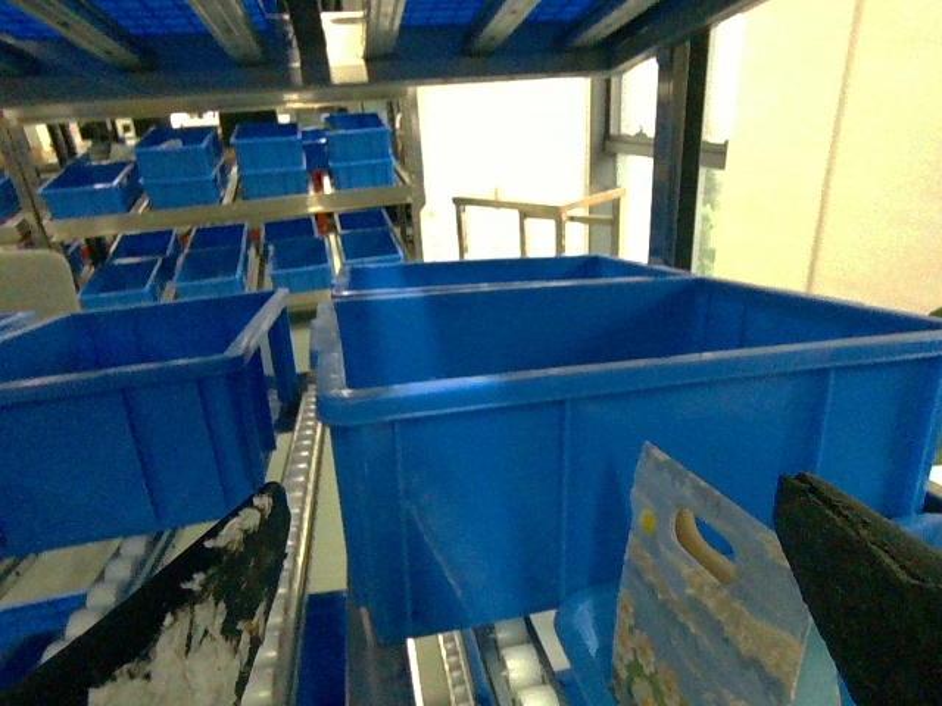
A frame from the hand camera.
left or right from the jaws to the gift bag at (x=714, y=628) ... right
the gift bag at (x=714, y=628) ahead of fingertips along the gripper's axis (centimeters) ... 8.1
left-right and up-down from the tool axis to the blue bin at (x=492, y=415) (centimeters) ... left: 0.5 / down: 12.4
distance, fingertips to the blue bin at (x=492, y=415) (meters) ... 0.235
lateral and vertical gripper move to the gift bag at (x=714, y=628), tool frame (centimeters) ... right: 8.5 / down: 14.9
